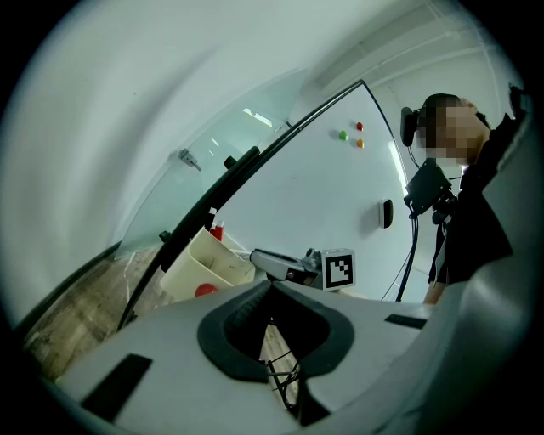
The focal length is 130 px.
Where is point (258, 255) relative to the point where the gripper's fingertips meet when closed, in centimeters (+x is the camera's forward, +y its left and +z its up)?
(11.9, 3.1, -1.8)

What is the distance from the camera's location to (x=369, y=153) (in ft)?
1.115

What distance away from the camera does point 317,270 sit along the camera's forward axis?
0.202 metres

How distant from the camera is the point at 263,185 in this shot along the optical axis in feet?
0.857

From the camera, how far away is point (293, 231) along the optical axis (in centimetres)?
30.1

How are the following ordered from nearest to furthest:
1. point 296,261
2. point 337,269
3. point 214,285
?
1. point 214,285
2. point 337,269
3. point 296,261

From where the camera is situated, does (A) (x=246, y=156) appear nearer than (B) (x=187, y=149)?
Yes

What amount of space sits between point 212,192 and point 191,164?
2.540 feet

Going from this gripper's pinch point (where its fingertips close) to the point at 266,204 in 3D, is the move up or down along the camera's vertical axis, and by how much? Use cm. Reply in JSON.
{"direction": "up", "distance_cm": 7.9}

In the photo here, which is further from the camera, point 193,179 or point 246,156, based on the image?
point 193,179

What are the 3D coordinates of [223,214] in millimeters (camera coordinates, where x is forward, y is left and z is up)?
(248, 95, 4)

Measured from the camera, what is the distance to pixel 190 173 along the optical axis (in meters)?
0.819

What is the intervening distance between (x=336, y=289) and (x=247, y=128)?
47.77 inches

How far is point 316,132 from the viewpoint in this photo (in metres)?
0.274

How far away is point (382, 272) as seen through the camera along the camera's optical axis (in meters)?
0.504

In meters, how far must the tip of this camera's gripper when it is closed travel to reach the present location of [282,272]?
0.111

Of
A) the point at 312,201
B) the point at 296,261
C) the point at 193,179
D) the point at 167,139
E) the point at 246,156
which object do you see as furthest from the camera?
the point at 193,179

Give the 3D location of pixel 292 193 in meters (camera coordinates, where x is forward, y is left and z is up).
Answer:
(0.283, -0.048, 0.052)

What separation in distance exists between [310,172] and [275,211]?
12.5 cm

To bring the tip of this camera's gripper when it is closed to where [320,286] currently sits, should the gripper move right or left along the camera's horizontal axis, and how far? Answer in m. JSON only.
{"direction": "right", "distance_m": 0.073}

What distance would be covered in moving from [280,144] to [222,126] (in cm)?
81.4

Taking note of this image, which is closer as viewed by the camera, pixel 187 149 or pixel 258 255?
pixel 258 255

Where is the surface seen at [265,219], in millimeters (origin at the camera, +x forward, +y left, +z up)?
(275, 13, -7)

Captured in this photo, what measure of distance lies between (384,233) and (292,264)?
1.619 feet

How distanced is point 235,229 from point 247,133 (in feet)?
3.492

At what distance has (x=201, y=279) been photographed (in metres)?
0.149

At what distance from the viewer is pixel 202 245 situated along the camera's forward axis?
0.192 metres
